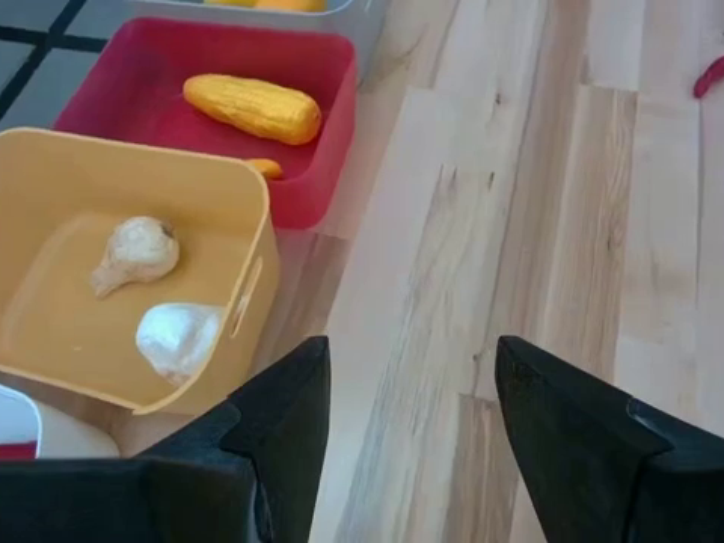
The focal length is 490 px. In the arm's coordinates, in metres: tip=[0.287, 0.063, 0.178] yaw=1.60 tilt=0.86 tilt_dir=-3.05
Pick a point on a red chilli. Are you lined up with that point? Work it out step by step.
Red chilli: at (723, 68)
Where the gripper would land if lowered straight down: (413, 471)
Gap right in the picture ≈ 0.246 m
Gap up in the picture ≈ 0.278 m
Picture right, in the arm's axes = (cos(yaw), sin(yaw)) = (cos(1.60), sin(1.60)) = (-0.029, 1.000)
Picture up, in the arm's axes = (-sin(yaw), cos(yaw)) = (-1.000, -0.029)
Move = gap right × picture right + gap up × picture up = 0.246 × (-0.029, 1.000) + 0.278 × (-1.000, -0.029) = (-0.285, 0.238) m
Goal = tip + move = (0.287, 0.063) + (-0.285, 0.238) = (0.002, 0.301) m
Length of the move = √((-0.285)² + 0.238²) = 0.371 m
Lined up (within 0.02 m)? 0.371 ≥ 0.02, so no
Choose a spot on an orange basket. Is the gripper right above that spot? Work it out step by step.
Orange basket: at (79, 272)
Where the gripper would land if lowered straight down: (413, 471)
Gap right in the picture ≈ -0.229 m
Gap up in the picture ≈ 0.133 m
Picture right, in the arm's axes = (cos(yaw), sin(yaw)) = (cos(1.60), sin(1.60)) = (-0.029, 1.000)
Picture up, in the arm's axes = (-sin(yaw), cos(yaw)) = (-1.000, -0.029)
Move = gap right × picture right + gap up × picture up = -0.229 × (-0.029, 1.000) + 0.133 × (-1.000, -0.029) = (-0.126, -0.233) m
Goal = tip + move = (0.287, 0.063) + (-0.126, -0.233) = (0.161, -0.170) m
Length of the move = √((-0.126)² + (-0.233)²) = 0.265 m
Lined up (within 0.02 m)? 0.265 ≥ 0.02, so no
